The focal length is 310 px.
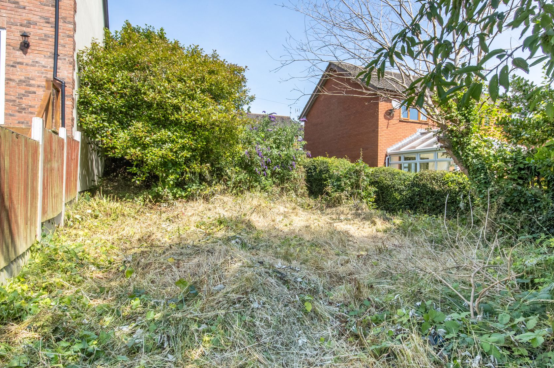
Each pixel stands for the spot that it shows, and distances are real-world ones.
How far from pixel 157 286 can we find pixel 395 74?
951cm

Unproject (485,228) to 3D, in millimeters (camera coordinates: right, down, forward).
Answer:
(2189, 464, 3224)

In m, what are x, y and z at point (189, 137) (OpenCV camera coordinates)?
(-2.03, -1.10, 7.29)

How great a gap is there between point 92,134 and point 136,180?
1410mm

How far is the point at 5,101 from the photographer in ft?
20.9

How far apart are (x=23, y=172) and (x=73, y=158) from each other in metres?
3.34

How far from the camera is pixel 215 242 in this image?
4847 millimetres

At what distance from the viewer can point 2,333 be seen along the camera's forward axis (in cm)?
246

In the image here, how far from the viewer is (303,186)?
10.3 meters

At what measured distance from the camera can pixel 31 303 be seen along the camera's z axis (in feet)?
9.21

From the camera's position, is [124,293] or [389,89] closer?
[124,293]

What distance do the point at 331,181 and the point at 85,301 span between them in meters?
7.51

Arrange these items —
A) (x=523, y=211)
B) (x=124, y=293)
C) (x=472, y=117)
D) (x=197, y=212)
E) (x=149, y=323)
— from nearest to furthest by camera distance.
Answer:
1. (x=149, y=323)
2. (x=124, y=293)
3. (x=523, y=211)
4. (x=472, y=117)
5. (x=197, y=212)

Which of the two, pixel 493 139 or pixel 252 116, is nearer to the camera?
pixel 493 139

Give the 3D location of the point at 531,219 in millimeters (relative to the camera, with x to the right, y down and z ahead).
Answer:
(4078, 566, 4895)

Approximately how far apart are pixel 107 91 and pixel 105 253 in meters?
4.28

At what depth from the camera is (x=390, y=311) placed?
2.80 meters

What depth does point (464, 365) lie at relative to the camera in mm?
2125

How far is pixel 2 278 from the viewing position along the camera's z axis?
9.96 ft

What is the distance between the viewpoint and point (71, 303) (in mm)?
2969

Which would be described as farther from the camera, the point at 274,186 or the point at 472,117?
the point at 274,186

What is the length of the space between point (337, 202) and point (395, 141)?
6.81 meters

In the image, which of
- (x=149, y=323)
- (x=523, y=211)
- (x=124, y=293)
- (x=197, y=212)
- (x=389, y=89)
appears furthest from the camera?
(x=389, y=89)
